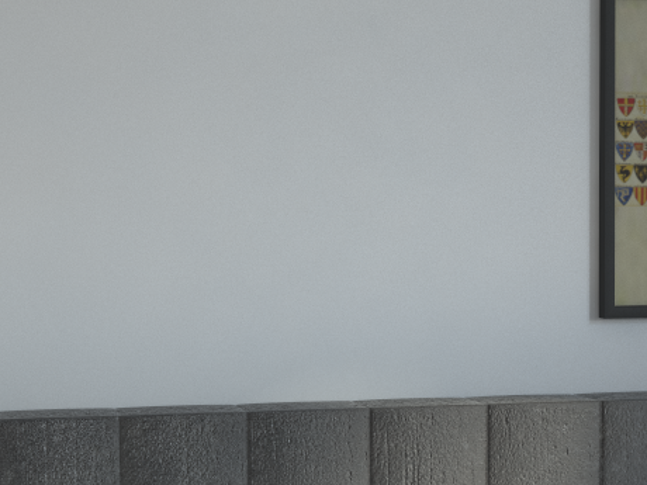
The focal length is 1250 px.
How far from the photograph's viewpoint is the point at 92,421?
1.59 meters

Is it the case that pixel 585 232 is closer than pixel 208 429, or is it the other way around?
pixel 208 429

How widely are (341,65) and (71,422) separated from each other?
2.15 ft

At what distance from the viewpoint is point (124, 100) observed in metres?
1.78

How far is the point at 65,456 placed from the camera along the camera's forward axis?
158cm

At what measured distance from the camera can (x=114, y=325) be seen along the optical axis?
1.76 m

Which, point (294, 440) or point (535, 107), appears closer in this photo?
point (294, 440)

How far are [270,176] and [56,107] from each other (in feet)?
1.04

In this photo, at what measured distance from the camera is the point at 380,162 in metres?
1.86

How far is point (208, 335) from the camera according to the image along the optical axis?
1.79m

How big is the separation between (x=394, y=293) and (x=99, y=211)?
1.48 ft

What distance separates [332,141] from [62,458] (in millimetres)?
610

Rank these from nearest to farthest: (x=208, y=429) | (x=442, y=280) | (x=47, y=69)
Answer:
1. (x=208, y=429)
2. (x=47, y=69)
3. (x=442, y=280)

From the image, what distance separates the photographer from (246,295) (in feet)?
5.93

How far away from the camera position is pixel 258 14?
1.82 meters

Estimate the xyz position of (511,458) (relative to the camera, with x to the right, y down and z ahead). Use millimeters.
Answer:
(260, 300, 1721)

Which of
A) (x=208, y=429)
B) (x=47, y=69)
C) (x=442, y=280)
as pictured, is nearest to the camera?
(x=208, y=429)

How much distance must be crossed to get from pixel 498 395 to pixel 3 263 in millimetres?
736

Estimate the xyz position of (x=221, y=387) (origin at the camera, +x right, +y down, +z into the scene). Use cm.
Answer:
(-15, 21, 180)

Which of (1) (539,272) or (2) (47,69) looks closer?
(2) (47,69)

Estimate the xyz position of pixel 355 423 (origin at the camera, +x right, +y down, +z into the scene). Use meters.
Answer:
(0.04, 0.24, 1.67)

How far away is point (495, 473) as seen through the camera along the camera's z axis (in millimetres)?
1718

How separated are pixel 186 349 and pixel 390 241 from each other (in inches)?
13.5
